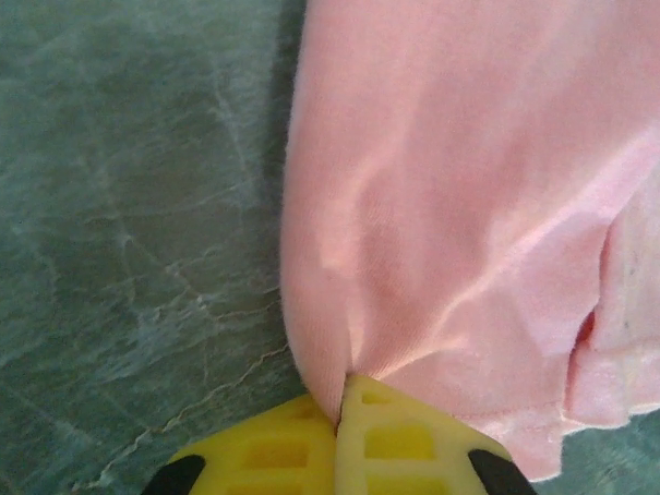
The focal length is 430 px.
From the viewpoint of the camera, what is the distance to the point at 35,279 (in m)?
0.067

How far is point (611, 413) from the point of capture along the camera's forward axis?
0.398 ft

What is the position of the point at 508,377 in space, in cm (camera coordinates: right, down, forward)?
(4.6, 3.3, 10.9)

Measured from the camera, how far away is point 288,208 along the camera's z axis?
78mm

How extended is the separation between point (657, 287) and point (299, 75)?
0.127 m

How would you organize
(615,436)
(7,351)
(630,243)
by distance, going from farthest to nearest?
(615,436) → (630,243) → (7,351)

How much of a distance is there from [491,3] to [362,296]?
63 millimetres

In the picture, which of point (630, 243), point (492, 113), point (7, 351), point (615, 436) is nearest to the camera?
point (7, 351)

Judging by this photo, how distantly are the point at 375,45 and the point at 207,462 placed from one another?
2.87 inches

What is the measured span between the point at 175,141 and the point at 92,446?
0.057m

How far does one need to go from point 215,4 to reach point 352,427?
71mm

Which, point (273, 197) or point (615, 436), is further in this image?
point (615, 436)

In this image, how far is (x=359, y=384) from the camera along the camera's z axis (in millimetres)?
89

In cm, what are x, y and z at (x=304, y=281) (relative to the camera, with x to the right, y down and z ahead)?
(-0.5, 0.6, 8.0)

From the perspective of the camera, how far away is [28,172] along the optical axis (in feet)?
0.204

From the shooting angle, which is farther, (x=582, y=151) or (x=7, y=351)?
(x=582, y=151)

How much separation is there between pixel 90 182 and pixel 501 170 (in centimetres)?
8.1

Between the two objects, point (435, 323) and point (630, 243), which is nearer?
point (435, 323)

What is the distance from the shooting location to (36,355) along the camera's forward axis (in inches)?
2.75

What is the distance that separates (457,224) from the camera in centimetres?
9.3

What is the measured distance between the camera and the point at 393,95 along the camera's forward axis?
7.9 centimetres

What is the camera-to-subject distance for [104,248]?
69 millimetres

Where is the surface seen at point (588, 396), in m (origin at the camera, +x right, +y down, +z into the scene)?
(0.071, 0.041, 0.117)
